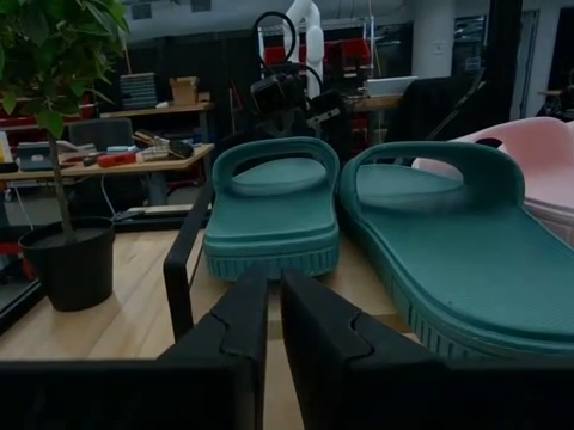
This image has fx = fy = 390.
TCP correction for the plant: 22.9 cm left / 8.6 cm up
the black pot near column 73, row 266 sideways correction: 22.3 cm left
gripper approach offset of the black pot: 34.4 cm
